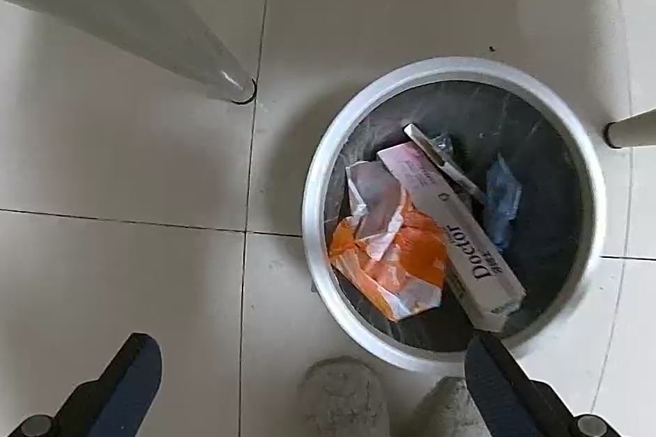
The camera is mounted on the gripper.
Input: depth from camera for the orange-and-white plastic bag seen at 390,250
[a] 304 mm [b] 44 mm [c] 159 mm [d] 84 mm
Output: [a] 304 mm
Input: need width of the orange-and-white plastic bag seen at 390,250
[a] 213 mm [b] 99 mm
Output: [b] 99 mm
